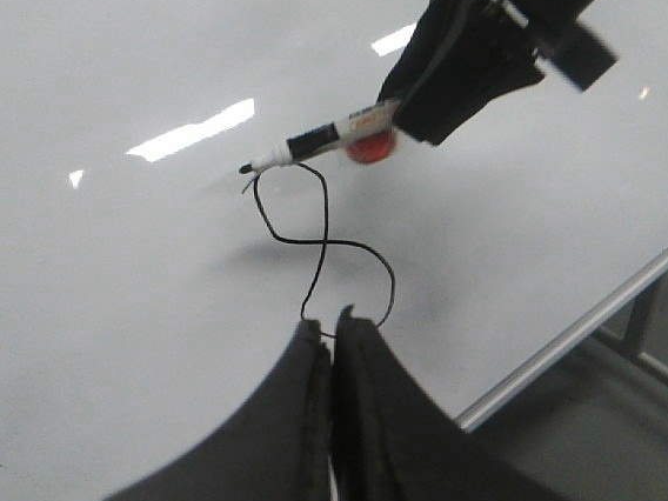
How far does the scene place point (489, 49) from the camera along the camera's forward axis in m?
0.263

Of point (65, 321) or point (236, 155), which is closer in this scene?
point (65, 321)

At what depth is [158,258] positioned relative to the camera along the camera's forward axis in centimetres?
35.4

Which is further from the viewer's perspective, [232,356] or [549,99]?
[549,99]

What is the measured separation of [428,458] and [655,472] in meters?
1.233

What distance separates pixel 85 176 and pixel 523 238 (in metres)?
0.329

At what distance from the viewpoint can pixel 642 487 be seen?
1.068m

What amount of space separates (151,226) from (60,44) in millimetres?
114

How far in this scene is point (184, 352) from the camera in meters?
0.360

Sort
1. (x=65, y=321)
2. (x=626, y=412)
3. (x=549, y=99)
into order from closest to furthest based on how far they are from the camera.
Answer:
(x=65, y=321) → (x=549, y=99) → (x=626, y=412)

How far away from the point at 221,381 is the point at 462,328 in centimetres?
18.9

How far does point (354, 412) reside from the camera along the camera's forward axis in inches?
3.74

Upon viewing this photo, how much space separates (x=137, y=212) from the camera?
0.348 metres

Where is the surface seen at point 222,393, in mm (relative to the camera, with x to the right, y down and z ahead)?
(-71, 91, 372)

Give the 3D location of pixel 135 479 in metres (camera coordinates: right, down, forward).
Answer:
(-0.117, 0.135, 0.351)

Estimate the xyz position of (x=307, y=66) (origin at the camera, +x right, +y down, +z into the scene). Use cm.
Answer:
(-1.8, -12.6, 39.2)

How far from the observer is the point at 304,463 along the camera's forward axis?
0.069m

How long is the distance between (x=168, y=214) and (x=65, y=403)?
0.122 meters

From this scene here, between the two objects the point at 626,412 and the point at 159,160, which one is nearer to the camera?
the point at 159,160

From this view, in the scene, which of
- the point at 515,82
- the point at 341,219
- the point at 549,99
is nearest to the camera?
the point at 515,82

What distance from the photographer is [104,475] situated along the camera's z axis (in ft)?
1.124

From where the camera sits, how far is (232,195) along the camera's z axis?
372mm

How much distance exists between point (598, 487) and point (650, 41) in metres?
0.862
